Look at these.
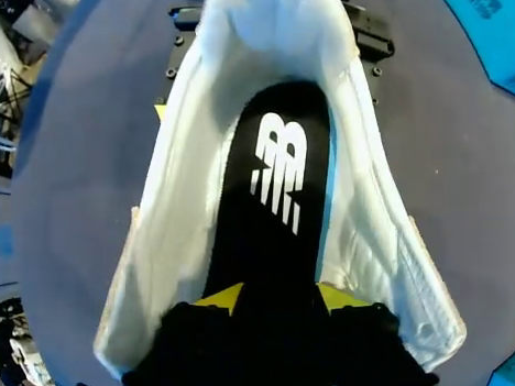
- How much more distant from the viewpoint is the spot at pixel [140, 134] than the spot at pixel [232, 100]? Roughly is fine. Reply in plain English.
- In this image, the spot at pixel [140, 134] is behind the spot at pixel [232, 100] by roughly 6 cm.
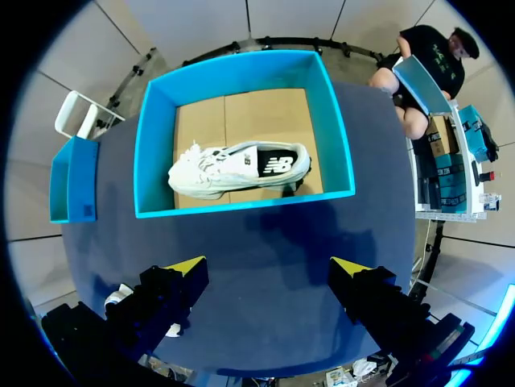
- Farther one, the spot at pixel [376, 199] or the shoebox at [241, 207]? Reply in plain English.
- Between the spot at pixel [376, 199] and the shoebox at [241, 207], the greater distance from the camera belongs to the spot at pixel [376, 199].
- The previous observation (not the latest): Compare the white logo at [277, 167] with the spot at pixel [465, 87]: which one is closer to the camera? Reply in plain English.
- Comparing how far the white logo at [277, 167] and the spot at pixel [465, 87] are from the camera, the nearer is the white logo at [277, 167].
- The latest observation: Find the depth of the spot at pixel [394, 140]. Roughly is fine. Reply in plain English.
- The spot at pixel [394, 140] appears at a camera distance of 38 cm.
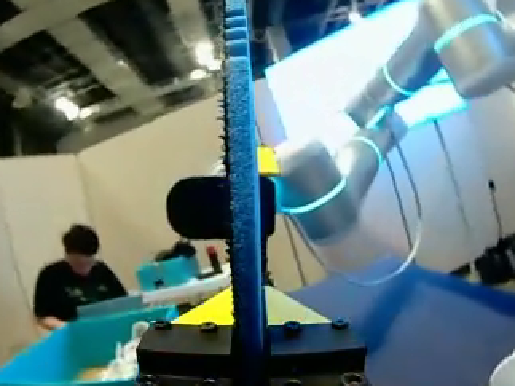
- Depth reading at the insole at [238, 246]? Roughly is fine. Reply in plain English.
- The insole at [238, 246] appears at a camera distance of 8 cm.
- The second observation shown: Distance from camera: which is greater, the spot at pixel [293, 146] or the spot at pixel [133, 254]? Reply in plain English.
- Measured from the camera, the farther of the spot at pixel [293, 146] and the spot at pixel [133, 254] is the spot at pixel [133, 254].
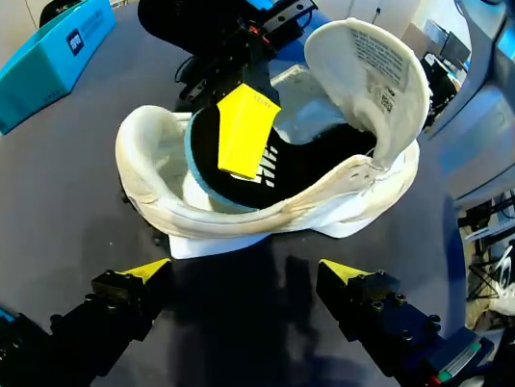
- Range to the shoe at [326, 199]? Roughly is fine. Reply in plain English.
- In this image, the depth of the shoe at [326, 199] is roughly 10 cm.
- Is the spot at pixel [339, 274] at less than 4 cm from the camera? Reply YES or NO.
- NO
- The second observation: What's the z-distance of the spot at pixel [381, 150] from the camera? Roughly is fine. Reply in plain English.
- The spot at pixel [381, 150] appears at a camera distance of 38 cm.
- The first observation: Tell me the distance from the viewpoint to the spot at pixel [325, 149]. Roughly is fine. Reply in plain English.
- Looking through the camera, the spot at pixel [325, 149] is about 11 cm away.
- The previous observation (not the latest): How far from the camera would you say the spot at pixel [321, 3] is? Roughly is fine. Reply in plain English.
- Along the camera's viewing axis, the spot at pixel [321, 3] is 452 cm out.
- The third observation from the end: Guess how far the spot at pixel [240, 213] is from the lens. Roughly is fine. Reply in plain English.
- Measured from the camera, the spot at pixel [240, 213] is 37 cm away.
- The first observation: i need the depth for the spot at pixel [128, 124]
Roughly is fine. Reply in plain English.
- Judging by eye, the spot at pixel [128, 124] is 17 cm from the camera.
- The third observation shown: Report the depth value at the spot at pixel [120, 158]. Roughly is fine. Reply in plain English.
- The image puts the spot at pixel [120, 158] at a depth of 264 cm.
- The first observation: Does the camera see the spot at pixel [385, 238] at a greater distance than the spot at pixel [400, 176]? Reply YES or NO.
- NO
